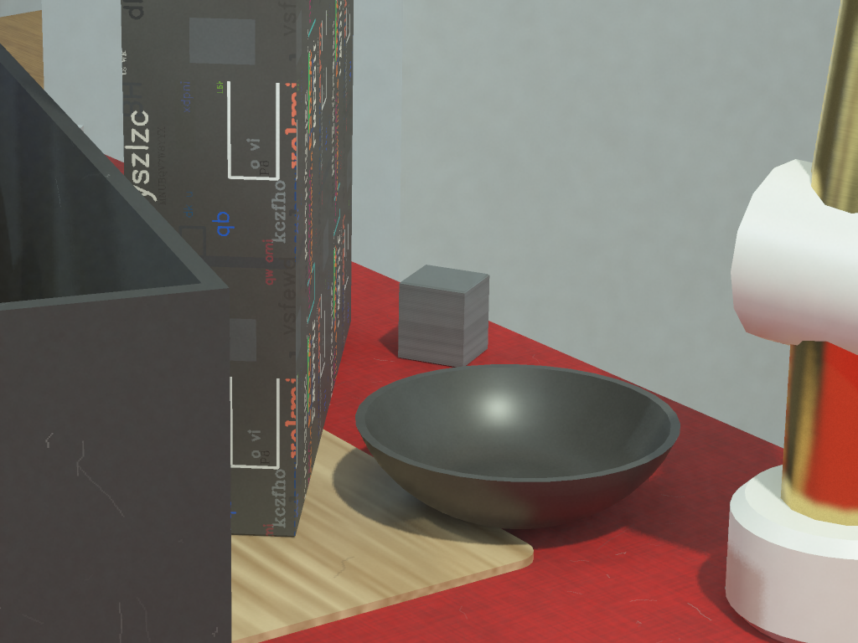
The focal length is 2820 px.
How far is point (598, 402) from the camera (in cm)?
91.4
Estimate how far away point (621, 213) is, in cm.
282.4
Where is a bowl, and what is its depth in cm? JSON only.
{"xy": [517, 441], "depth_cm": 91.6}
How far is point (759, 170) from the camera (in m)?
2.929
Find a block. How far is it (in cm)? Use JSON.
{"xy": [443, 316], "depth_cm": 100.4}
